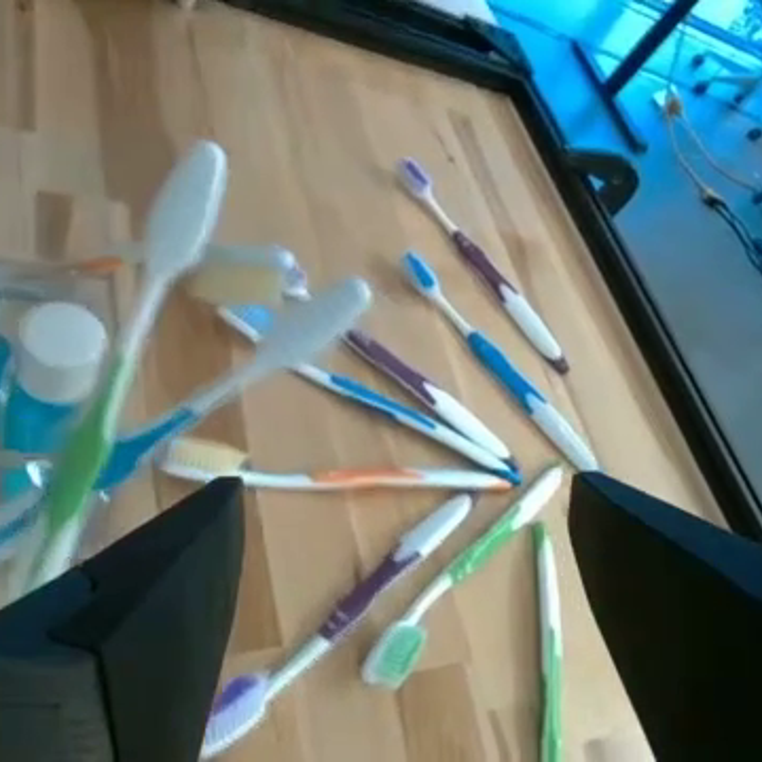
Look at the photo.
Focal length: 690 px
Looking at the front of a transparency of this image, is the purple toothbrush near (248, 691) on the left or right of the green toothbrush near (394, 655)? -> Left.
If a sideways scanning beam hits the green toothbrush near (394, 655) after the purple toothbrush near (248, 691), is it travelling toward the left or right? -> Right.
